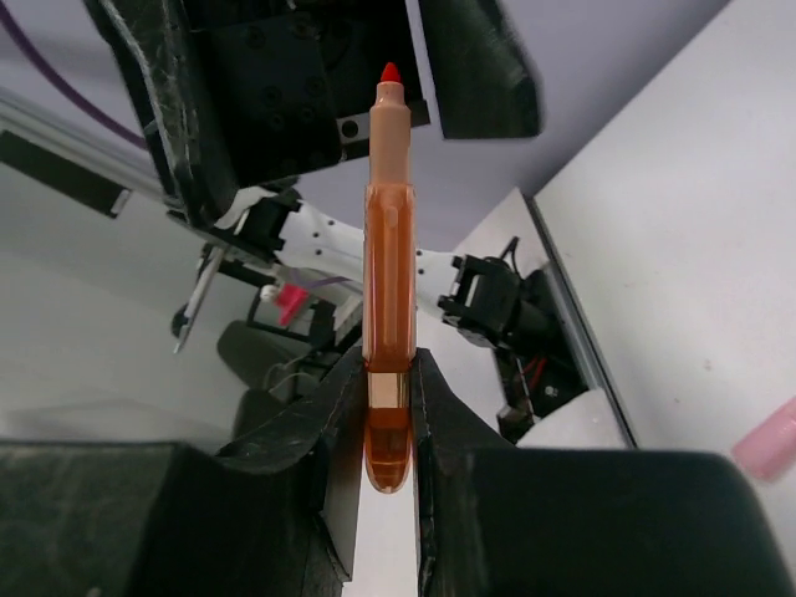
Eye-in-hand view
The orange highlighter at <388, 323>, length end to end, in mm?
approx. 117 millimeters

Between the orange highlighter at <388, 323> and the pink highlighter at <764, 453>, which is at greater depth?
the pink highlighter

Can you estimate how wide the orange highlighter at <388, 323> actually is, in mm?
approx. 13 millimeters

